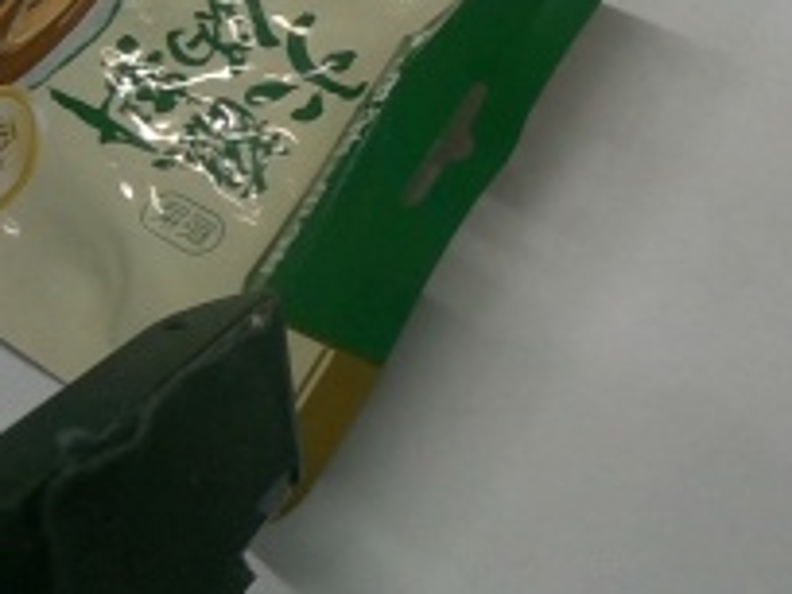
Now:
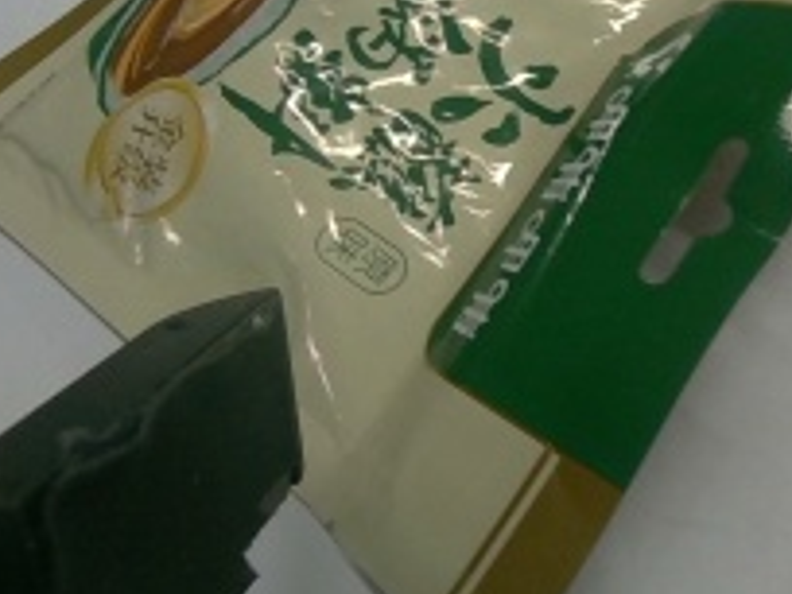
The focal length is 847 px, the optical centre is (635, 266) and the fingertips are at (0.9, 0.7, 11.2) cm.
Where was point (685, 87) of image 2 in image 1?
[444, 49]
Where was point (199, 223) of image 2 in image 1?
[36, 211]
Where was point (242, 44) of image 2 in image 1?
[69, 52]
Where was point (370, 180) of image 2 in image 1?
[190, 159]
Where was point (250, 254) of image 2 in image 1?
[84, 233]
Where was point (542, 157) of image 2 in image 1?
[339, 125]
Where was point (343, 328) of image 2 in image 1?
[168, 285]
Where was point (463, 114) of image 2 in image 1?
[274, 98]
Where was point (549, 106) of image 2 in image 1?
[348, 85]
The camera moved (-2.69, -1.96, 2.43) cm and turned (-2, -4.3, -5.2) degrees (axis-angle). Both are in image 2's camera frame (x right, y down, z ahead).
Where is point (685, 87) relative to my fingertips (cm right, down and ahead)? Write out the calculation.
In image 1: (444, 49)
Lens distortion: small
Corrected for the turn = (444, 49) rotated by (2, 4.3, 5.2) degrees = (530, 7)
Disparity in x = 530 - 685 = -155 px
Pixels from centre = 530 - 635 = -105 px
Depth = (focal length · move right - pixels from centre · move ahead) / disparity = (847 · (-2.69) - (-105) · 2.43) / (-155) = (-2278.43 - (-255.15)) / (-155) = -2023.28 / (-155) = 13.1 cm
Right of the camera = (x - centre x) · depth / focal length = (685 - 635) · 13.1 / 847 = 0.8 cm
Down from the camera = (y - centre y) · depth / focal length = (87 - 266) · 13.1 / 847 = -2.8 cm
Offset = (right, down, depth) - fingertips = (0.8, -2.8, 13.1) - (0.9, 0.7, 11.2) = (-0.1, -3.5, 1.9) cm
Is that point where the fingertips would close? no
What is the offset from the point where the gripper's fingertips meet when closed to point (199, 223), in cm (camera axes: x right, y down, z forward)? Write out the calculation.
In image 1: (36, 211)
Lens distortion: small
Corrected for the turn = (36, 211) rotated by (2, 4.3, 5.2) degrees = (133, 136)
Disparity in y = 136 - 223 = -87 px
Pixels from centre = 136 - 266 = -130 px
Depth = (focal length · move down - pixels from centre · move ahead) / disparity = (847 · (-1.96) - (-130) · 2.43) / (-87) = (-1660.12 - (-315.9)) / (-87) = -1344.22 / (-87) = 15.5 cm
Right of the camera = (x - centre x) · depth / focal length = (199 - 635) · 15.5 / 847 = -8.0 cm
Down from the camera = (y - centre y) · depth / focal length = (223 - 266) · 15.5 / 847 = -0.8 cm
Offset = (right, down, depth) - fingertips = (-8.0, -0.8, 15.5) - (0.9, 0.7, 11.2) = (-8.9, -1.5, 4.3) cm
Is that point where the fingertips would close? no
